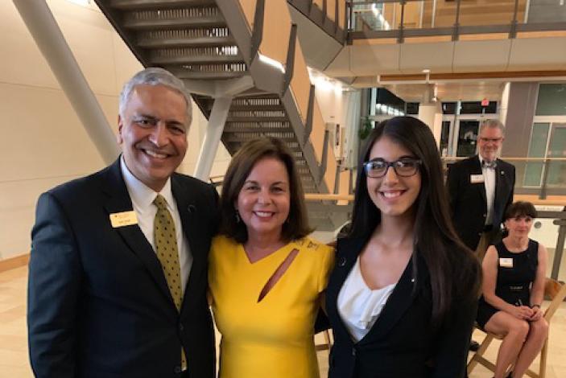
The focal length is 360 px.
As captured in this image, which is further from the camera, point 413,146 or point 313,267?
point 313,267

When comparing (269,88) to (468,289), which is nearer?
(468,289)

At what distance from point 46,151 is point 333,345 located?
5418 mm

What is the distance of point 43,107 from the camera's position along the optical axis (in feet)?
16.8

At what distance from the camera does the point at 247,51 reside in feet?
11.6

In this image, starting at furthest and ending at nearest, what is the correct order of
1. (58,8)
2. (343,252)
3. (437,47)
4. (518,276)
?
(437,47), (58,8), (518,276), (343,252)

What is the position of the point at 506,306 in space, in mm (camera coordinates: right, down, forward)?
(1547, 815, 2508)

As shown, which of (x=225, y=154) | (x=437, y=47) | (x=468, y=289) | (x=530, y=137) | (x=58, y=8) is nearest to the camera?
(x=468, y=289)

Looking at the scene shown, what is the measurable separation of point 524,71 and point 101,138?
9897mm

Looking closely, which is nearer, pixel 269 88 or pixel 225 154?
pixel 269 88

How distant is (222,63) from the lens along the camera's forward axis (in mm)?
4043

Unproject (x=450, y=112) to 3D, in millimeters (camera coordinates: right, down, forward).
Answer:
(7645, -3474, 16562)

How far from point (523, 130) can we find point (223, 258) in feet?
42.1

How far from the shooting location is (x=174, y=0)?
3168mm

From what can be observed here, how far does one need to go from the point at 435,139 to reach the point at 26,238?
5.71 metres

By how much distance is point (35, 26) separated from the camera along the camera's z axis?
2549 millimetres

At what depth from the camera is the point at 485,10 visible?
8227mm

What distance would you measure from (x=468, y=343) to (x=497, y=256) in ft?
5.66

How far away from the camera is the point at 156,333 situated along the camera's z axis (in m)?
1.22

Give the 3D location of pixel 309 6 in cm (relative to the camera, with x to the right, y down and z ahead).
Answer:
(48, -333, 660)

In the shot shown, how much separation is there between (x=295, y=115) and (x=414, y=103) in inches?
616

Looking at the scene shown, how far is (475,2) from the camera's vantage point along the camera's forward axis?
8.29 m

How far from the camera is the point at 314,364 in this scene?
143cm
